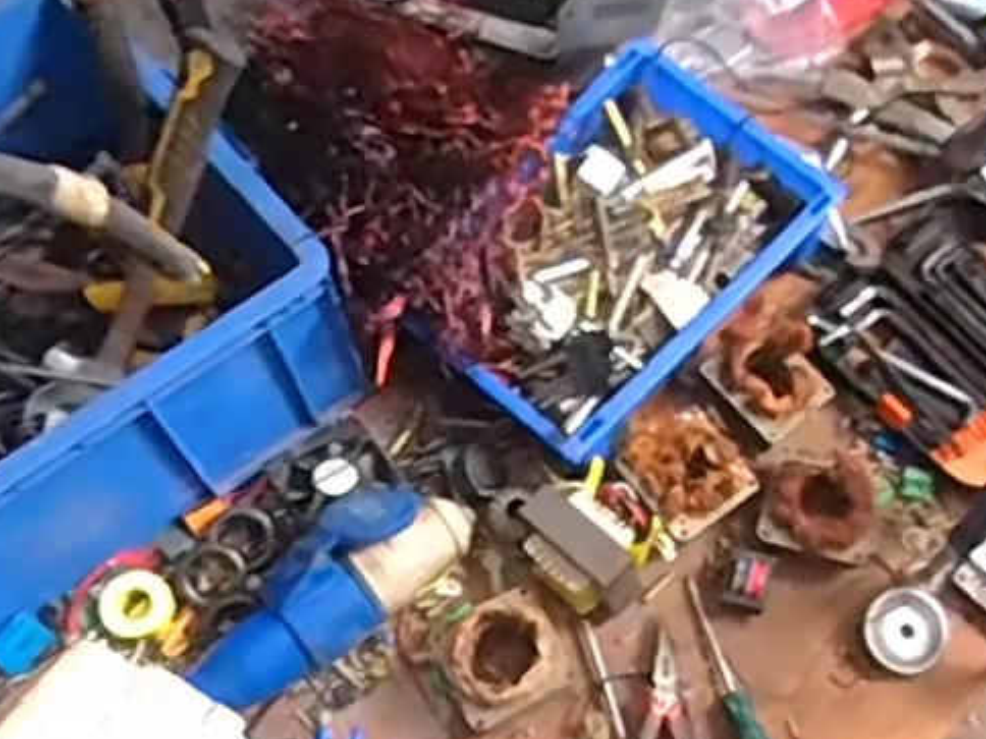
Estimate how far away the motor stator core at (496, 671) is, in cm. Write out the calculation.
Edge pixels: (451, 701), (561, 633)
Physical size ≈ 9.1 cm
Size in pixels = √((561 − 451)² + (701 − 633)²) = 129 px
Focal length ≈ 1170 px
Depth = focal length × physical size / size in pixels = 1170 × 9.1 / 129 = 82.5 cm
